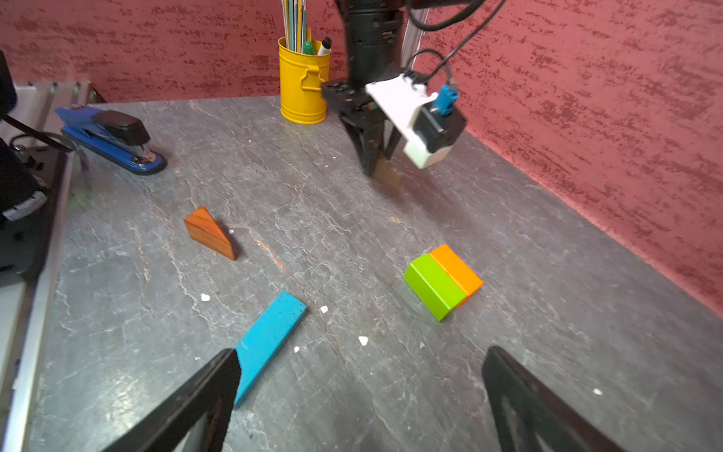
Is the gripper more to the left than the orange block at x=443, y=255 is? yes
left or right of the gripper, the green block at x=435, y=287? right
How far is the blue stapler from where the picture was taken in millimetres? 312 millimeters
Please report the left/right offset of the blue stapler from the gripper. Give it in millimetres. 306 millimeters left
Teleop check — nudging the hand 200 millimeters forward, would it still be short of the green block at x=435, y=287? no
